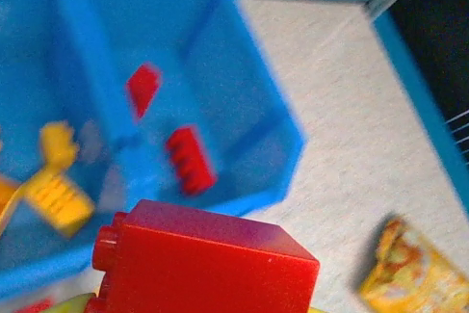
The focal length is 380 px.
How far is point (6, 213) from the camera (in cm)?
28.6
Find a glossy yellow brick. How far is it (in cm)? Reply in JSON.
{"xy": [52, 195], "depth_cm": 31.1}
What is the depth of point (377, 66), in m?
0.58
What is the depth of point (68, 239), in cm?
32.4
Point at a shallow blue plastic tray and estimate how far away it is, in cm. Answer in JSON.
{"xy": [31, 40], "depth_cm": 33.8}
